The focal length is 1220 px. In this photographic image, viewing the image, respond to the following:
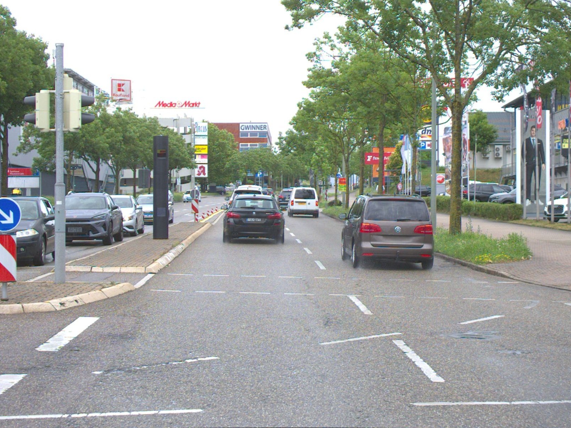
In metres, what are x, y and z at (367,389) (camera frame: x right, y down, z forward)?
(0.64, 1.37, 9.63)

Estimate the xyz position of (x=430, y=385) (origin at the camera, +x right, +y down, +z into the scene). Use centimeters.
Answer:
(118, 139, 999)

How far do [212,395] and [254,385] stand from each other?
0.65m

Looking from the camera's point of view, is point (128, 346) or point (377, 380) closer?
point (377, 380)

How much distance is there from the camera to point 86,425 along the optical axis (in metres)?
8.14

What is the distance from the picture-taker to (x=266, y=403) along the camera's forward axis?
8979mm

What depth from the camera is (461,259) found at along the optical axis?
1152 inches

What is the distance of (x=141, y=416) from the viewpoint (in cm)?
846

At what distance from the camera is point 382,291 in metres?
20.3

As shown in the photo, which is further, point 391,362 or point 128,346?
point 128,346

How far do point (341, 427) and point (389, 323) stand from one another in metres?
6.82

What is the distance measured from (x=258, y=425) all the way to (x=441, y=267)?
59.3ft

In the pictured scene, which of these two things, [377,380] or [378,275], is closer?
[377,380]

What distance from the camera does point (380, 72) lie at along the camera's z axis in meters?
45.7

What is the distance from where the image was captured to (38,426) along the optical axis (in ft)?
26.3

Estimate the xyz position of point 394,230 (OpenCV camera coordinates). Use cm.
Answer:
(224, 35, 2518)

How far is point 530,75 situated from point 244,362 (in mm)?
21673

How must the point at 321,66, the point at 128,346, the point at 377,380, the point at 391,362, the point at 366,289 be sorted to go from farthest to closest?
1. the point at 321,66
2. the point at 366,289
3. the point at 128,346
4. the point at 391,362
5. the point at 377,380

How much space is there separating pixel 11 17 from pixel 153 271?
40072 mm

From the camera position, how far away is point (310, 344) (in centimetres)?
1258

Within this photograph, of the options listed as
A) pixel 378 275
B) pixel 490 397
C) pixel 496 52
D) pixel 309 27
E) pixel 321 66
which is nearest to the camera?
pixel 490 397

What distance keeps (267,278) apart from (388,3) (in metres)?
14.4

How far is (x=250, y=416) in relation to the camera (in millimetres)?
8486
